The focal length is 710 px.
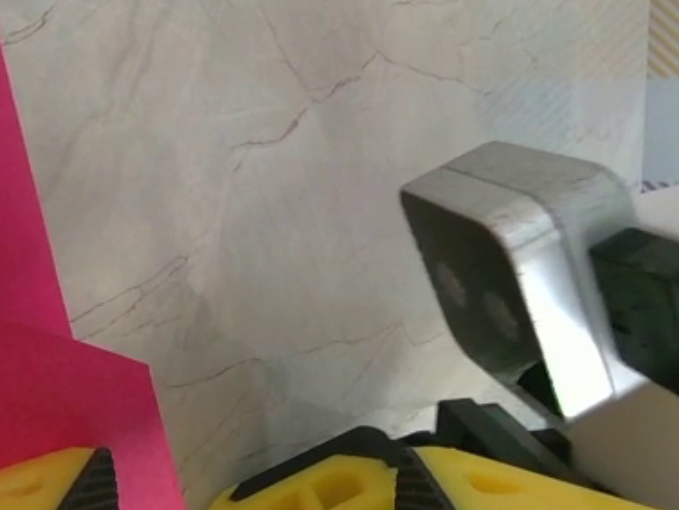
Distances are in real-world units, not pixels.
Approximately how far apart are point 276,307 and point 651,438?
3.27 inches

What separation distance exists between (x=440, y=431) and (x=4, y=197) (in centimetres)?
11.5

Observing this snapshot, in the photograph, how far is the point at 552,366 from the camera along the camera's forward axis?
120 mm

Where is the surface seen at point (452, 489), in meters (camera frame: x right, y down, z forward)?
(0.012, 0.025, 0.079)

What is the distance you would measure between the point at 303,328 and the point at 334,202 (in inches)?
1.37

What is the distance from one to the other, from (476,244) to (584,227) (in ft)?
0.055

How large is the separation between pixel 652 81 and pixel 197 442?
548mm

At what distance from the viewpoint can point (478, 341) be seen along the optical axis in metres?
0.145

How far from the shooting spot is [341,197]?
19.4cm

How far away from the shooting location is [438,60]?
236 millimetres

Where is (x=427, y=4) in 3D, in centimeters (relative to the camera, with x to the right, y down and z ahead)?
(2.8, -7.9, 22.5)

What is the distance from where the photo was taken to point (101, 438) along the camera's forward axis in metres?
0.095

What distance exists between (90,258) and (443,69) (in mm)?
156

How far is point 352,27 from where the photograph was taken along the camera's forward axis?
0.188m

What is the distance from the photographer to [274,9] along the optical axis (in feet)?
0.522

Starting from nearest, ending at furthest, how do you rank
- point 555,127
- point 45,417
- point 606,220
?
point 45,417 < point 606,220 < point 555,127

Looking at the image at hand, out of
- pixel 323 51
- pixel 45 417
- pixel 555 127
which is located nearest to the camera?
pixel 45 417

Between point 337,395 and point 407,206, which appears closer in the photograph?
point 407,206

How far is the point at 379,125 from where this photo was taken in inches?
8.17

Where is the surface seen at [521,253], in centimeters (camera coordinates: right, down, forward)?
(2.8, 0.0, 11.3)

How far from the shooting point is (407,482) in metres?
0.091

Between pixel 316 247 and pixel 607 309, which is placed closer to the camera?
pixel 607 309

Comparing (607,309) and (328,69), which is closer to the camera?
(607,309)
